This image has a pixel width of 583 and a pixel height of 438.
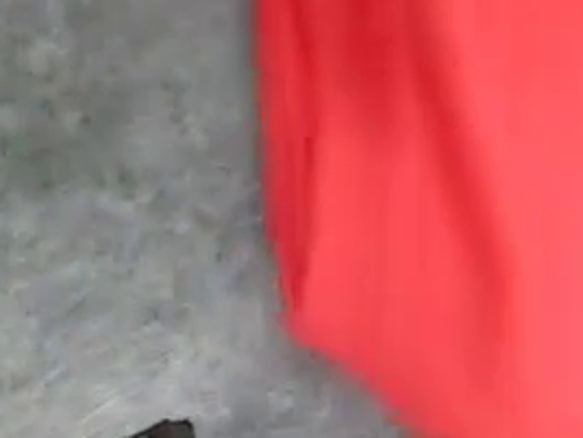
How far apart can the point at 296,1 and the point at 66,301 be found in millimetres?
55

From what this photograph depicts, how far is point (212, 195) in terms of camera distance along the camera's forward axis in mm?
144

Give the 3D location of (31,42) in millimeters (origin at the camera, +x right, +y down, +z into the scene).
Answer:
(-35, -24, 134)

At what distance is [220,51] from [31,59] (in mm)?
26

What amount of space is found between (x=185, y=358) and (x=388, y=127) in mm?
46

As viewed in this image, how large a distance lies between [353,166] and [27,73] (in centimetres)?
4.8

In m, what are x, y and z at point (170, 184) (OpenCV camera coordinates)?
(-0.018, -0.005, 0.142)

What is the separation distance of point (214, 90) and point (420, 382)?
5.6 centimetres

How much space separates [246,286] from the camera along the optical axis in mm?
148

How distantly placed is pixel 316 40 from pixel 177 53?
0.02 metres

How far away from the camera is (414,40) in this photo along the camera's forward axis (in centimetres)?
14.5

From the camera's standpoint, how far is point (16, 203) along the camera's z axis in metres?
0.14

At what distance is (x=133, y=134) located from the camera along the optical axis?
140 mm

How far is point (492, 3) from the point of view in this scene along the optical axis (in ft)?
0.49

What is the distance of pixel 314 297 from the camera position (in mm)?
148

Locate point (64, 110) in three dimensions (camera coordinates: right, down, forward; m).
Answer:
(-0.032, -0.015, 0.137)

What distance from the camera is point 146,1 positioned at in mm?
137

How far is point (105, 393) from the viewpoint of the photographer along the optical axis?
14.6 cm
